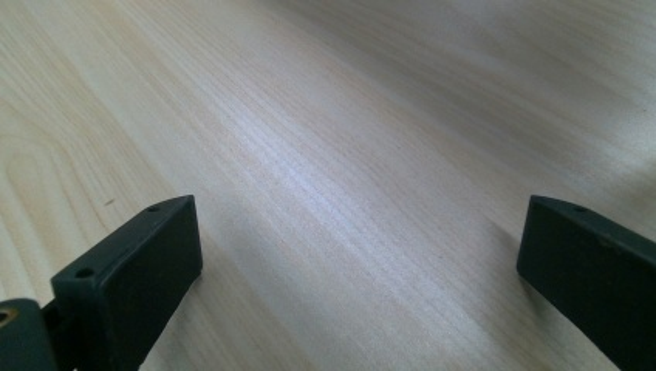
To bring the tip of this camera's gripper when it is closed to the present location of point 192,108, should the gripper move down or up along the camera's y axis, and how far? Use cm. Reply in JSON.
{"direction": "up", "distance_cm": 4.0}

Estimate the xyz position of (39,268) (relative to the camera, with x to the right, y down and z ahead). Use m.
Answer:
(-0.094, 0.027, 0.109)

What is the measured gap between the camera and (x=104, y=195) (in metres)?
0.120

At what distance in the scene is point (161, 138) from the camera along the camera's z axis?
0.130 metres

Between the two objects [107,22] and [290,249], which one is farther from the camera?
[107,22]

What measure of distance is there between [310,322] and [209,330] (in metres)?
0.030

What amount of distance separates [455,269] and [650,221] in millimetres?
67

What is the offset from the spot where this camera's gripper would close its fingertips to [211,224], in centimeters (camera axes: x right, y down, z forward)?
(-4.8, 0.5, 0.1)

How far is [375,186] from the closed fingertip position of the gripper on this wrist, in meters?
0.013

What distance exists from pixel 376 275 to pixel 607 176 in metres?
0.089

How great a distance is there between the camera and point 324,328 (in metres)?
0.098

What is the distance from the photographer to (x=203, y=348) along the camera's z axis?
0.097 metres

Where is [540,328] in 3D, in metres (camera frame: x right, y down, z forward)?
(0.057, 0.038, 0.089)

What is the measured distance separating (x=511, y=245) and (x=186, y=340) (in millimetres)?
102

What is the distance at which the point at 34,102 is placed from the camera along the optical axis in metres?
0.140

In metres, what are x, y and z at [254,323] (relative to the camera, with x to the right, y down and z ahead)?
(-0.021, 0.041, 0.099)

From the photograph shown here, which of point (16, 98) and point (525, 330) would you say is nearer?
point (525, 330)

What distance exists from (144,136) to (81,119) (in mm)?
30

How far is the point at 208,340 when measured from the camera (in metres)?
0.098

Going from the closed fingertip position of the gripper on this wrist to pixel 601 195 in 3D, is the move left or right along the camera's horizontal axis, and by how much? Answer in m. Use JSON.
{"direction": "right", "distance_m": 0.084}

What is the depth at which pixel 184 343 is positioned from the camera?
9.3cm

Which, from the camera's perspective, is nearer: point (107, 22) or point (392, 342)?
point (392, 342)

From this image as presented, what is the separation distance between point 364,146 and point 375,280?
0.049 metres

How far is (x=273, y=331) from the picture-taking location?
98 millimetres

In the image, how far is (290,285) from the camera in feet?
0.339
